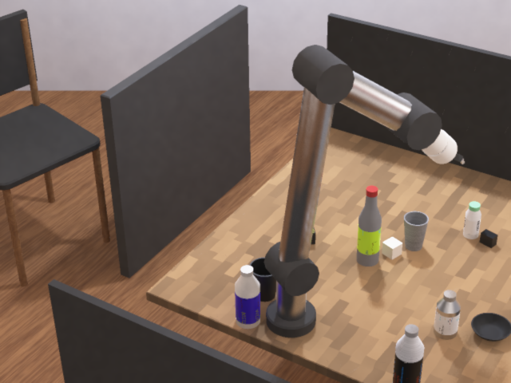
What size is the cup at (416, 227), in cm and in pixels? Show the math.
Actual size ≈ 10.6 cm
Endpoints: (416, 211), (416, 250)
Size in pixels = 250 − 211 = 39 px
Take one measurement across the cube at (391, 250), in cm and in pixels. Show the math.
Actual size ≈ 5.9 cm
Endpoints: (391, 258), (393, 237)
Size in pixels = √((393 − 391)² + (258 − 237)²) = 21 px
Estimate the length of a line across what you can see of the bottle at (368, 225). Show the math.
Actual size ≈ 5.6 cm
Endpoints: (359, 225), (380, 226)
Size in pixels = √((380 − 359)² + (226 − 225)²) = 21 px
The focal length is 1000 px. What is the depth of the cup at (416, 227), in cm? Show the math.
Distance = focal length × actual size ÷ size in pixels = 1000 × 10.6 ÷ 39 = 271.8 cm
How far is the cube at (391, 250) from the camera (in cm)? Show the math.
Distance = focal length × actual size ÷ size in pixels = 1000 × 5.9 ÷ 21 = 281.0 cm
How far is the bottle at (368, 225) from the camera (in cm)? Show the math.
Distance = focal length × actual size ÷ size in pixels = 1000 × 5.6 ÷ 21 = 266.7 cm
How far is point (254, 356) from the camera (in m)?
3.366
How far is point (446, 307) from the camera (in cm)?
237.6
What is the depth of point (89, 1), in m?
4.658
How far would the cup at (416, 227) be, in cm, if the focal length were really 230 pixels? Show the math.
Distance = focal length × actual size ÷ size in pixels = 230 × 10.6 ÷ 39 = 62.5 cm
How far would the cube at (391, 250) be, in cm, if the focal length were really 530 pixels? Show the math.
Distance = focal length × actual size ÷ size in pixels = 530 × 5.9 ÷ 21 = 148.9 cm
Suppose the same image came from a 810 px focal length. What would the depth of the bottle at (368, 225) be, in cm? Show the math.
Distance = focal length × actual size ÷ size in pixels = 810 × 5.6 ÷ 21 = 216.0 cm
